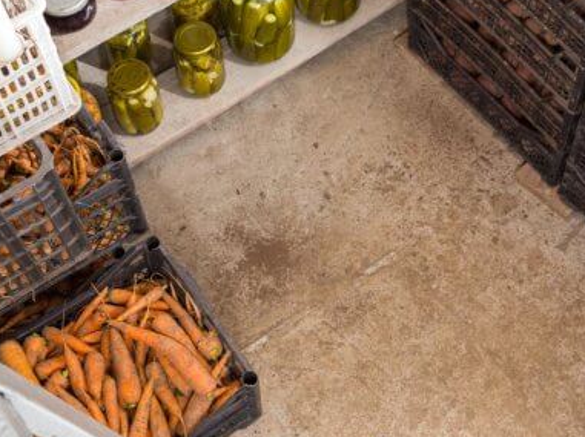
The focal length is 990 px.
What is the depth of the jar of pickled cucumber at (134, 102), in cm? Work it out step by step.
Endpoints: (135, 58), (135, 136)
Real size ≈ 20.5 cm
Size in pixels = 136 - 58 = 78 px
Depth = focal length × real size / size in pixels = 990 × 20.5 / 78 = 260.2 cm
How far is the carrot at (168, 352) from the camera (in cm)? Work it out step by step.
Endpoints: (113, 320), (206, 395)
Real size ≈ 26.7 cm
Size in pixels = √((206 - 113)² + (395 - 320)²) = 119 px
Depth = focal length × real size / size in pixels = 990 × 26.7 / 119 = 222.1 cm
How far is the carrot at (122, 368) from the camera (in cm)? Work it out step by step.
Endpoints: (113, 327), (134, 407)
Real size ≈ 18.7 cm
Size in pixels = √((134 - 113)² + (407 - 327)²) = 83 px
Depth = focal length × real size / size in pixels = 990 × 18.7 / 83 = 223.0 cm
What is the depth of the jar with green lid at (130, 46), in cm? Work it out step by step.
Endpoints: (103, 45), (152, 45)
Real size ≈ 13.0 cm
Size in pixels = 152 - 103 = 49 px
Depth = focal length × real size / size in pixels = 990 × 13.0 / 49 = 262.7 cm
